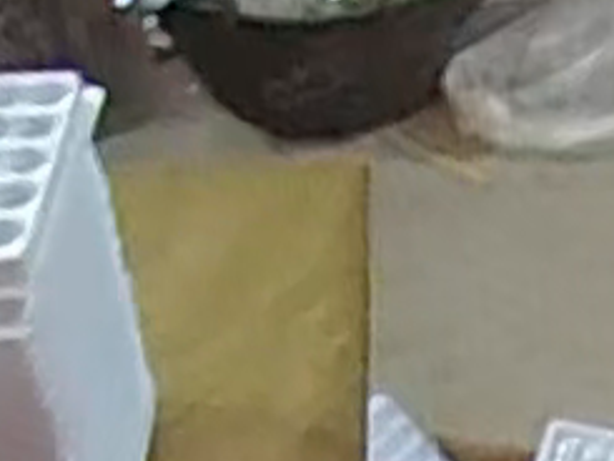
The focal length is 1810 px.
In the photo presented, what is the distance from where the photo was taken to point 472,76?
6.056 ft

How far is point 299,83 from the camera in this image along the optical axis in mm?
1887

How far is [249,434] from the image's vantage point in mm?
538

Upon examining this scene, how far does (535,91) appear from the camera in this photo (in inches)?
72.45

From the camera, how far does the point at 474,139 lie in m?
1.811

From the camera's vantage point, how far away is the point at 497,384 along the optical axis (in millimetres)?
1652

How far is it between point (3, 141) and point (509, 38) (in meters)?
1.446

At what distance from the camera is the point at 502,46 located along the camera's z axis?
1881 mm

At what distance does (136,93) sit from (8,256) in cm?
204.6

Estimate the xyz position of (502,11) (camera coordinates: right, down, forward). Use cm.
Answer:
(20.6, -23.1, 190.5)

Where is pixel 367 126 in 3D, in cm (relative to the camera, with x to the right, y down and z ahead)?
(6.6, -11.3, 197.3)

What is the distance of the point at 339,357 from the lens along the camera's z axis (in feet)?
1.844

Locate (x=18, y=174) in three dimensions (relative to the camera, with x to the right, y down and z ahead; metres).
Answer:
(-0.072, -0.014, 0.451)

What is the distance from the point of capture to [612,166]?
5.905ft
